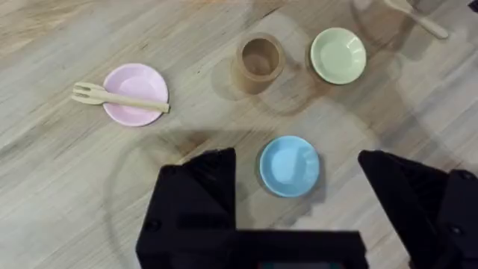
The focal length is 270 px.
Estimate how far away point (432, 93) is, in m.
0.398
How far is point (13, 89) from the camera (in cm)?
32.9
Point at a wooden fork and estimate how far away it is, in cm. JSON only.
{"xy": [90, 93], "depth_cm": 32.1}
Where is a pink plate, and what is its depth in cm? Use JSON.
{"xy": [133, 81], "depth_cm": 34.2}
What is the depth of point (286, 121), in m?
0.367
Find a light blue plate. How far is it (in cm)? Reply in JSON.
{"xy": [289, 164], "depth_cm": 35.8}
